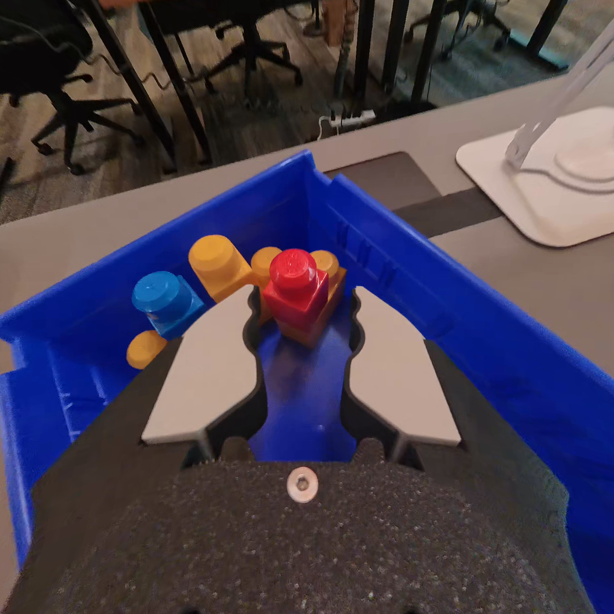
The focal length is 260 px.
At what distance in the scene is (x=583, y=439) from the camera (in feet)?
0.394

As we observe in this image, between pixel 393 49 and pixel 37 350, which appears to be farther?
pixel 393 49

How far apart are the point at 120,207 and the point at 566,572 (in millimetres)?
424

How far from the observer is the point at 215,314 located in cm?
10.2

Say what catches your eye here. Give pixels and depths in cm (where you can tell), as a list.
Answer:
- blue block [166, 304]: 14.5 cm
- orange two-stud block [327, 310]
- red one-stud block [297, 292]: 14.8 cm
- blue bin [382, 259]: 17.1 cm

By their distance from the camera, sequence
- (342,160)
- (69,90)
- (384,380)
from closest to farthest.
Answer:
1. (384,380)
2. (342,160)
3. (69,90)

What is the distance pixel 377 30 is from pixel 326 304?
114.80 inches

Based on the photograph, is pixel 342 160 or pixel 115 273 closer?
pixel 115 273

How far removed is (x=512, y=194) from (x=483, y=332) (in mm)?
230

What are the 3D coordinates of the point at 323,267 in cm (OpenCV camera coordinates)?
(1.2, -2.9, 18.7)

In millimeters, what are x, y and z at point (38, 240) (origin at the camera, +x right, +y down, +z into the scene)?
(-317, -78, 304)

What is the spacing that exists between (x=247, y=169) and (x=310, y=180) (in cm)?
18.3

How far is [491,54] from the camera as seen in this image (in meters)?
1.744

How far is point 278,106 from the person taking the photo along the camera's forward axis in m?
1.667

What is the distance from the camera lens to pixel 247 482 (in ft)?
0.161

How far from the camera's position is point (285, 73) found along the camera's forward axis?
184.5cm

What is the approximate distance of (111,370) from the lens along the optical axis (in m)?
0.186

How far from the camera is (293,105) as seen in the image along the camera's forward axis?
1.659 meters
